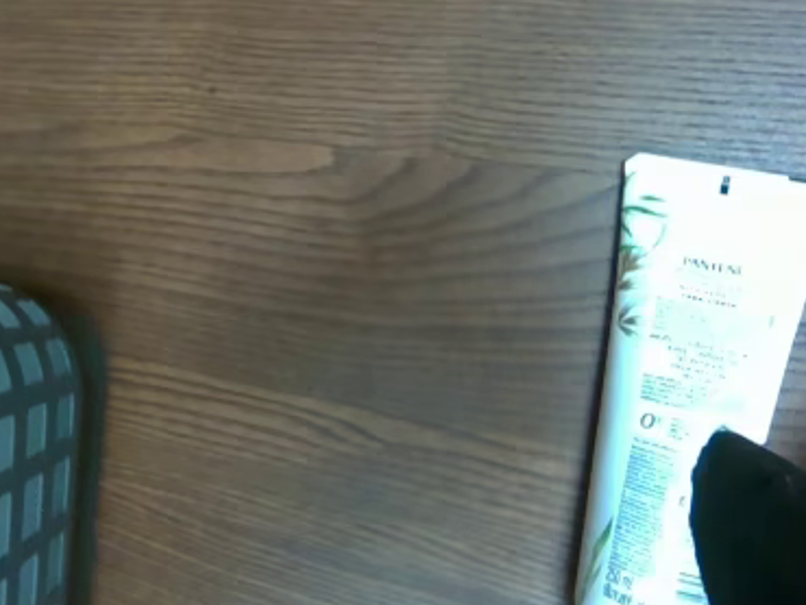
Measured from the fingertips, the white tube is 24.9 cm away.
